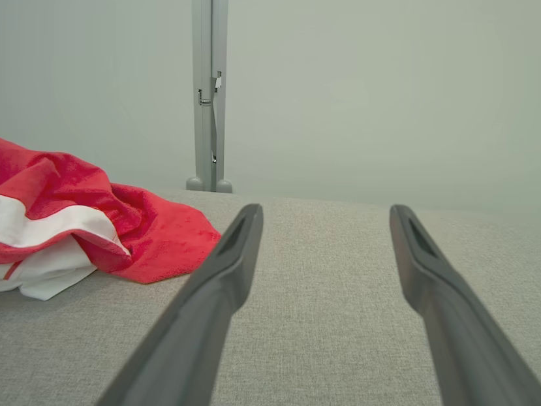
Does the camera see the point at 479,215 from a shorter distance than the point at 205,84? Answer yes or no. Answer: Yes
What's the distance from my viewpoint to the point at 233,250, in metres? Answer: 0.083 m
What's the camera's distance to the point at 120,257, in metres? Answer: 0.295 m
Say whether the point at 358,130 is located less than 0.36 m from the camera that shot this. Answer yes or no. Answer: No
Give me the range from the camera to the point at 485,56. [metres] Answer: 0.594 m
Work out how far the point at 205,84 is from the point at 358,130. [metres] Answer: 0.342 m
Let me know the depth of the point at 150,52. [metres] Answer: 0.648 m
